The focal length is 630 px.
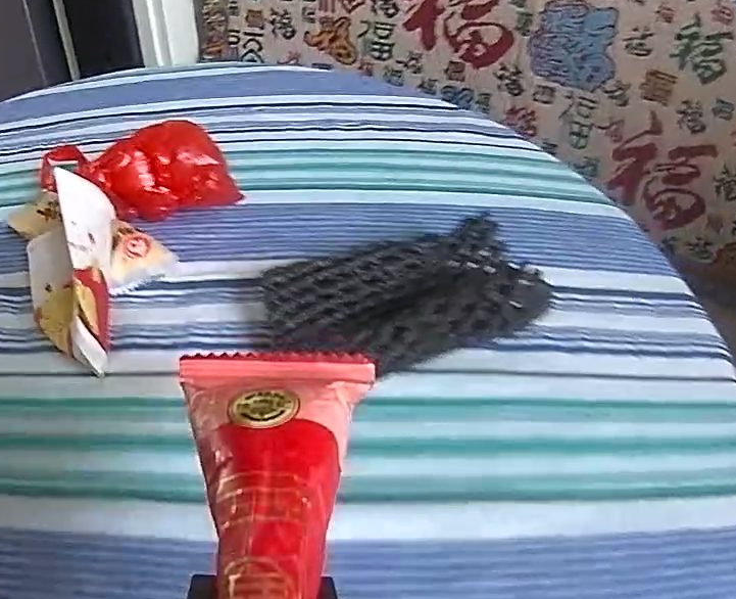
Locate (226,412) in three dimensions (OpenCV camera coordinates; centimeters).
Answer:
(-2.8, 2.2, 12.1)

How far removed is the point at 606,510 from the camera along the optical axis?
8.37 inches

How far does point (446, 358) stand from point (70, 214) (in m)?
0.164

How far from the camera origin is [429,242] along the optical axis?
0.277 meters

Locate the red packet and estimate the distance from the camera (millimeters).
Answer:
[270,590], 89 millimeters

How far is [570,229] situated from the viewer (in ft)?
1.131

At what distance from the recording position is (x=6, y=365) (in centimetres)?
24.4

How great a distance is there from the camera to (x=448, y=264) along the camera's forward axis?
10.41 inches

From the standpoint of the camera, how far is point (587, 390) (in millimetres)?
256

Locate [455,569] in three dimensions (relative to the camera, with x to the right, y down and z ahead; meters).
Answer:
(0.031, 0.087, 0.192)

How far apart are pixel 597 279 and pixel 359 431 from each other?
6.37 inches

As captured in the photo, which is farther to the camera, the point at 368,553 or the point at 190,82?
the point at 190,82

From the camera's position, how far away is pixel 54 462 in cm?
20.9

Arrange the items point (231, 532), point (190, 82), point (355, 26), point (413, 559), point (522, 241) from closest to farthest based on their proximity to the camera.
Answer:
point (231, 532) → point (413, 559) → point (522, 241) → point (190, 82) → point (355, 26)

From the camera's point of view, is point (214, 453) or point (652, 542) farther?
point (652, 542)

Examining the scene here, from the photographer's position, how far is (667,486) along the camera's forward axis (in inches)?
8.78

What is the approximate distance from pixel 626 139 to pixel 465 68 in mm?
183

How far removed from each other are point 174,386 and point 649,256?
0.268 m
